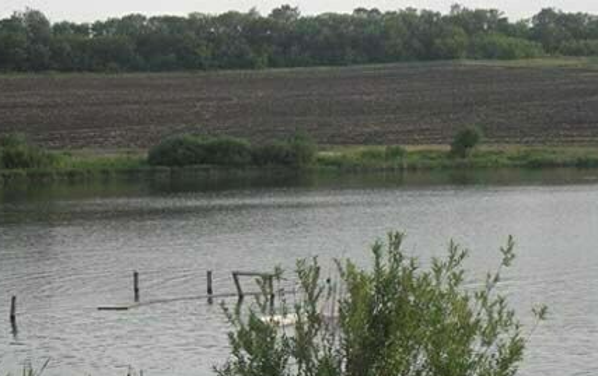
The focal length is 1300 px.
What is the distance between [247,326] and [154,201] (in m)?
59.0

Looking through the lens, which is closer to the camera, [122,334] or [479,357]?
[479,357]

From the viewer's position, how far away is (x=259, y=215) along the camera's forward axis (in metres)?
61.7

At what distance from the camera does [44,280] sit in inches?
1667

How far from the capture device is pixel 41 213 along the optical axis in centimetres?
6526

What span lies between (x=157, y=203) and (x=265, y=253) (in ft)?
75.3

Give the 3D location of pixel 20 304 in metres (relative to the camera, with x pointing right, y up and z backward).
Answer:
(-8.04, -3.35, -37.45)

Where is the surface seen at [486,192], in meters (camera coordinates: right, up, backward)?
(10.21, -0.23, -70.65)

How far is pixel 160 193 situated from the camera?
251 ft

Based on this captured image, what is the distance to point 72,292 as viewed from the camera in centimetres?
3983

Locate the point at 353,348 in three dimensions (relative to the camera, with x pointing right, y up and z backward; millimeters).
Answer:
(474, -1398, -11290)

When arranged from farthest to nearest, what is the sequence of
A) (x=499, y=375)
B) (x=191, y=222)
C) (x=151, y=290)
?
(x=191, y=222), (x=151, y=290), (x=499, y=375)

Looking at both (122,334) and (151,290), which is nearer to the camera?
(122,334)

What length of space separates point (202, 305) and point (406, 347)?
84.6ft

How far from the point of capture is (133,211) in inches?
2578

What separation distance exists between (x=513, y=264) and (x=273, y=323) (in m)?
31.5

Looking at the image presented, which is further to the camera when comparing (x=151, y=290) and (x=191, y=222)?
(x=191, y=222)

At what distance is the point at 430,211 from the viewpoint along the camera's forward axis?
2401 inches

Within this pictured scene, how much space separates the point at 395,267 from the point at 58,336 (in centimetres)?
2242

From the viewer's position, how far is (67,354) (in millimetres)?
30135

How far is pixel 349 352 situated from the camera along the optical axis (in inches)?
446

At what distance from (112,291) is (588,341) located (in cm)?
1603

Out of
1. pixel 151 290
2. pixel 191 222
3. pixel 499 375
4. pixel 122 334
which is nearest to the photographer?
pixel 499 375
